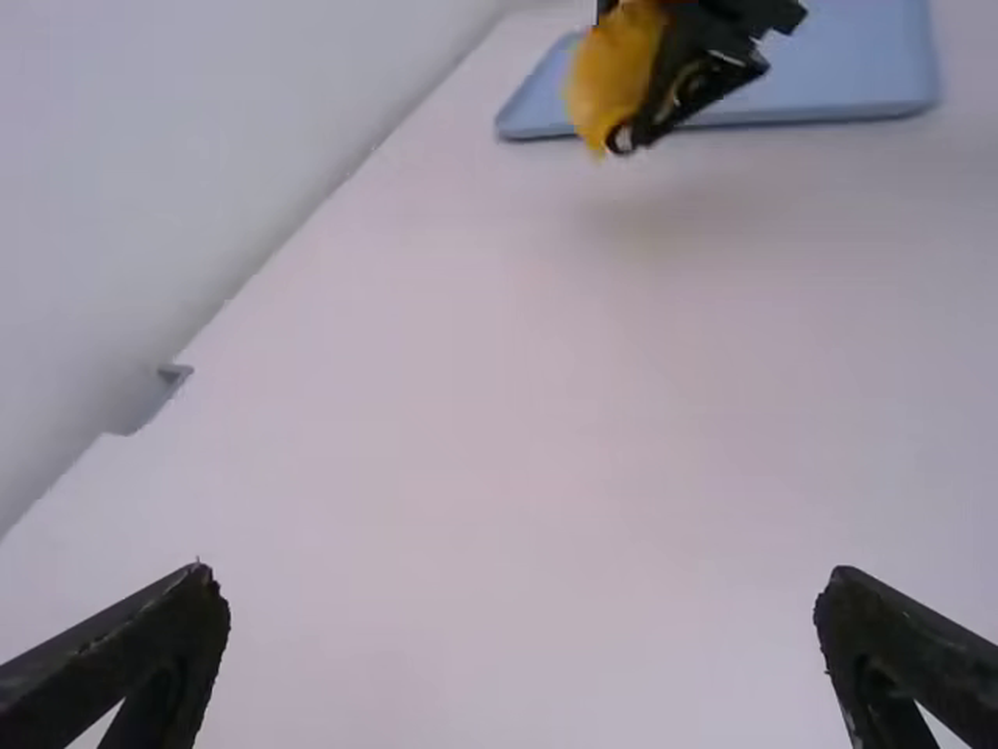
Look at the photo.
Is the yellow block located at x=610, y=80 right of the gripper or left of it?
Right
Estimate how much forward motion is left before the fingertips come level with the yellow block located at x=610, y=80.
Around 31.8 cm
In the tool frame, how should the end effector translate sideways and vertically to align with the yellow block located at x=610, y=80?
Right: 5.6 cm, up: 7.4 cm
